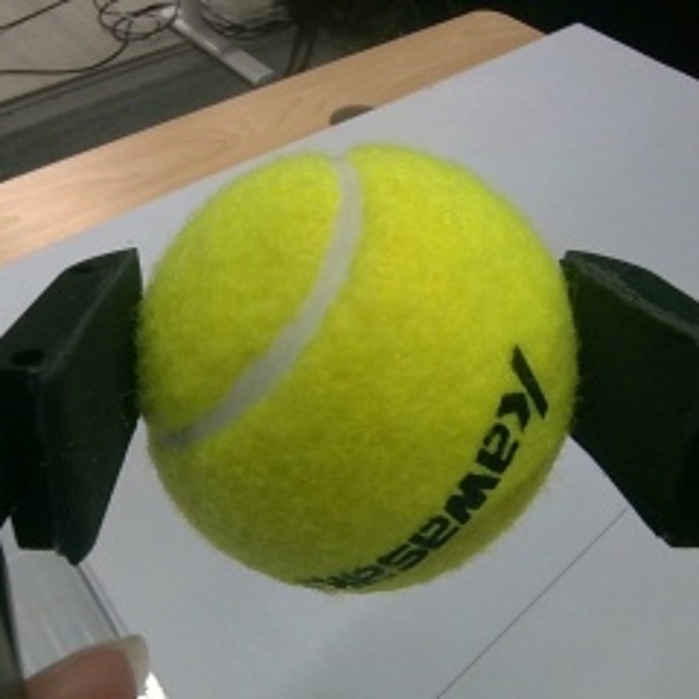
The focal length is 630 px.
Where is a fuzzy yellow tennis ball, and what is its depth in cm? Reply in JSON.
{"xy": [353, 362], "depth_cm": 7.7}
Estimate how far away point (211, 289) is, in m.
0.088
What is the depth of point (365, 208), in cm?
8.3
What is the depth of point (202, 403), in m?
0.087
